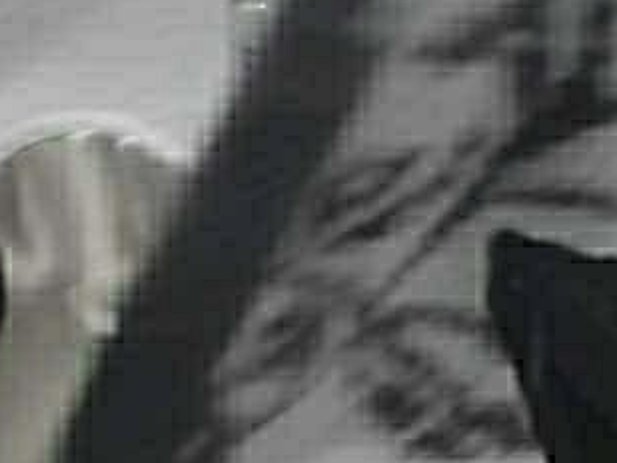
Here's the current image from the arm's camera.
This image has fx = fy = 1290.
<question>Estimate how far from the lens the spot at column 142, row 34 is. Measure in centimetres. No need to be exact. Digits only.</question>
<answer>48</answer>
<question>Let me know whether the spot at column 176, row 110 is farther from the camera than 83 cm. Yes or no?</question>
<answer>no</answer>
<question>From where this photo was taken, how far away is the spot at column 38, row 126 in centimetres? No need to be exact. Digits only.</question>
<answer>46</answer>
